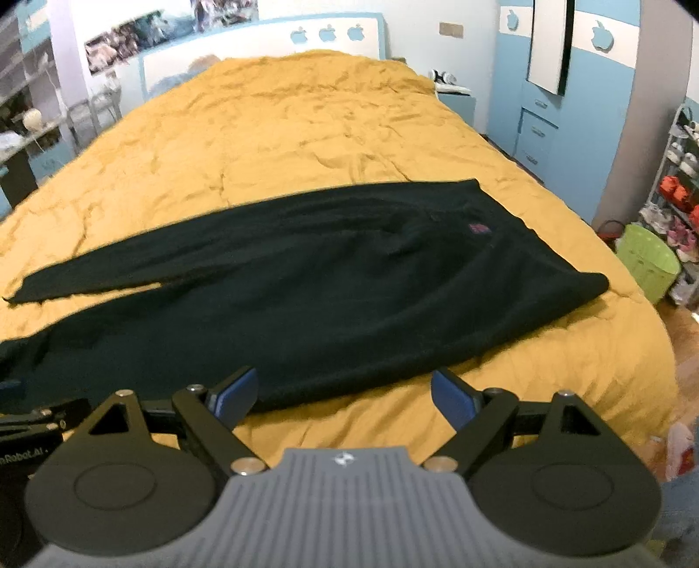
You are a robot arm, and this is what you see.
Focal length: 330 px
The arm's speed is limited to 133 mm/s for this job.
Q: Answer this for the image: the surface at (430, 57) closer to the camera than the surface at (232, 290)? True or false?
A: False
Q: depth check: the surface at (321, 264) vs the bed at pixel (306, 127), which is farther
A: The bed at pixel (306, 127)
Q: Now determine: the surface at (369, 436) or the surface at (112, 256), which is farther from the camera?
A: The surface at (112, 256)
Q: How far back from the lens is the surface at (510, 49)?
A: 152.2 cm
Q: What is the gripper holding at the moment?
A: The gripper doesn't appear to be holding anything.
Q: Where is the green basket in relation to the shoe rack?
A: The green basket is on the floor next to the shoe rack.
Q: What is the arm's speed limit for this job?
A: 133 mm/s
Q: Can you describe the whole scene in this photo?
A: This is a bedroom with a large bed covered in yellow-orange bedding, and a dark long-sleeved garment is laid out across it. Light blue and white furniture with apple-shaped decorations stands at the back, and a shoe rack and a green basket are on the right. Black and grey robot parts show along the bottom edge.
